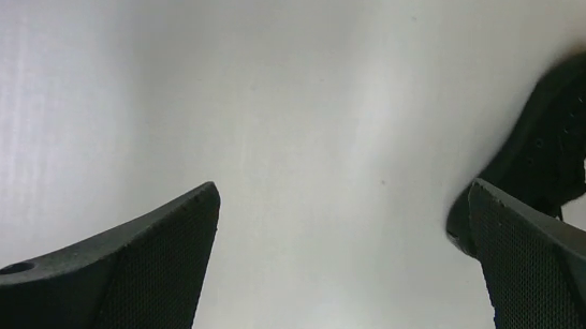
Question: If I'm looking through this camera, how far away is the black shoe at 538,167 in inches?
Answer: 15.3

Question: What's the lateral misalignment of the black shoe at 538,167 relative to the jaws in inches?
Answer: right by 7.1

